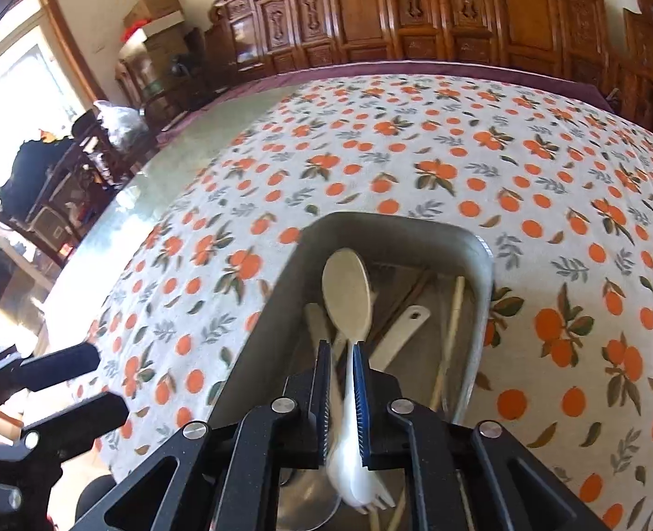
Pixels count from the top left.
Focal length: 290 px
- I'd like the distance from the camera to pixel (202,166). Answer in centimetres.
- 47.0 cm
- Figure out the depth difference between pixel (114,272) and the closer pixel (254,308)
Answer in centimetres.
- 12.5 cm
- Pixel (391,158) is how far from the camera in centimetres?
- 31.3 cm
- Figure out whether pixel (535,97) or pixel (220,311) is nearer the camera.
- Pixel (220,311)
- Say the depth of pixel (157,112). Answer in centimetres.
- 126.7 cm
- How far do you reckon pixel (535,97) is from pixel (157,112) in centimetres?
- 174.0 cm
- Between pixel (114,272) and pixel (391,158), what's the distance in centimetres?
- 44.0 cm
